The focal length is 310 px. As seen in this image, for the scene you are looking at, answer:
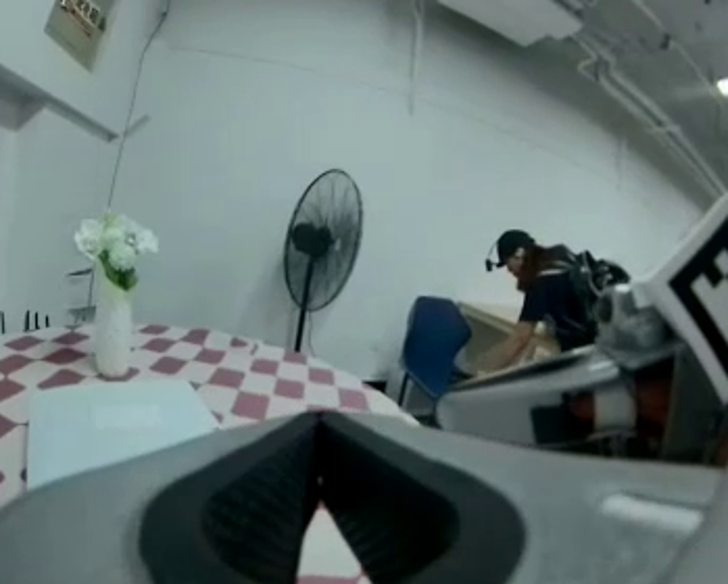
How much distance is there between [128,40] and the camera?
1.044m

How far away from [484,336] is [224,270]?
76.85 inches

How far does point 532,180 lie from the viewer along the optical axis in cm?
235.0

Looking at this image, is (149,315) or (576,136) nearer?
(149,315)

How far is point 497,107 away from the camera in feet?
6.955

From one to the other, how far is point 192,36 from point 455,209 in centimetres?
203.7

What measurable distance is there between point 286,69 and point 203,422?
1943 millimetres

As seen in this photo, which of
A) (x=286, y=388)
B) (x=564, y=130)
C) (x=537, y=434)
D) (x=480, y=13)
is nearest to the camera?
(x=537, y=434)

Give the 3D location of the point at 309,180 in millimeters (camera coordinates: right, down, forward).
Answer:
(-309, -662, 1775)

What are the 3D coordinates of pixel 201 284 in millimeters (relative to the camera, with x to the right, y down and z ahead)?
(-936, -31, 1674)

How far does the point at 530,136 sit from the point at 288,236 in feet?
6.890

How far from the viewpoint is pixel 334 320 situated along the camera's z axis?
2.008m

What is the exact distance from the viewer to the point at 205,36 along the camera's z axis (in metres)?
1.361

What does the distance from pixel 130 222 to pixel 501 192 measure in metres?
2.397

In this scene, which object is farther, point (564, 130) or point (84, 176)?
point (564, 130)

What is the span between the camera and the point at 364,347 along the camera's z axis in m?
2.120

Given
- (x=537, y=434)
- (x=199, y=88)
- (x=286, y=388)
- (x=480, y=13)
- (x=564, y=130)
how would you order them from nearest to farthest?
(x=537, y=434), (x=286, y=388), (x=199, y=88), (x=480, y=13), (x=564, y=130)

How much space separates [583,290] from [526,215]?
1.362 metres

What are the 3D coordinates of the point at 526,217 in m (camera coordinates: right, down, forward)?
(1.298, -0.559, 2.389)

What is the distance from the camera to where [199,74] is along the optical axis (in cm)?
140.9

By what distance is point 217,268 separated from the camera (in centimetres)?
169.1

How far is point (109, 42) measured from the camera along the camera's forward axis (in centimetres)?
90.8

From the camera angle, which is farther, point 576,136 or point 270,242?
point 576,136
